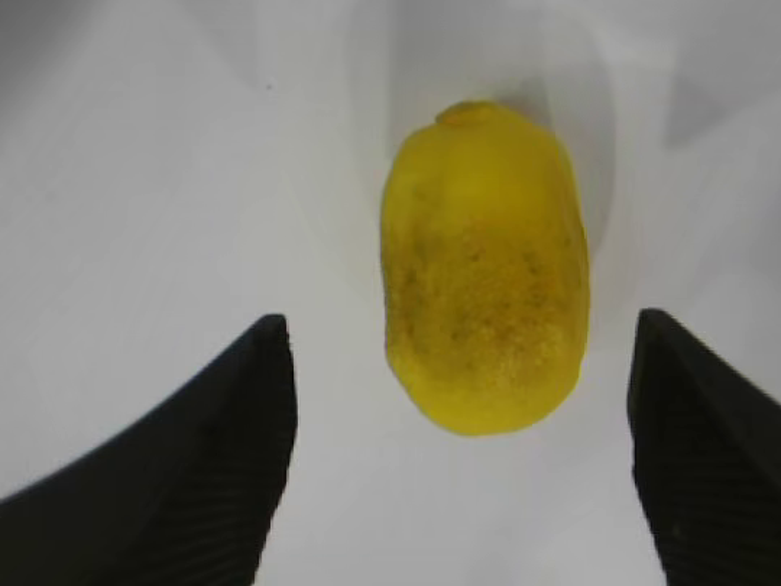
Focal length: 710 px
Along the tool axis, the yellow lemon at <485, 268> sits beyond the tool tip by 1.0 centimeters.
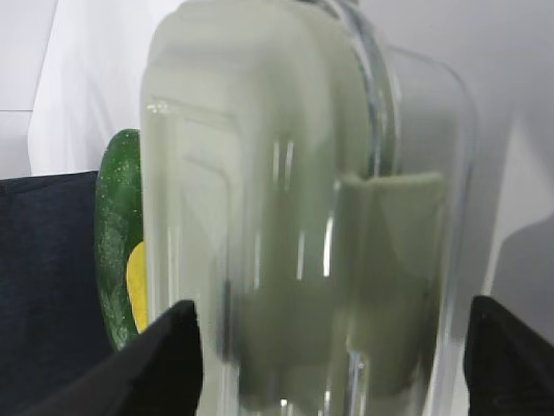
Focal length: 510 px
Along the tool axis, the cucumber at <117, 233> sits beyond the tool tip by 17.6 centimeters.
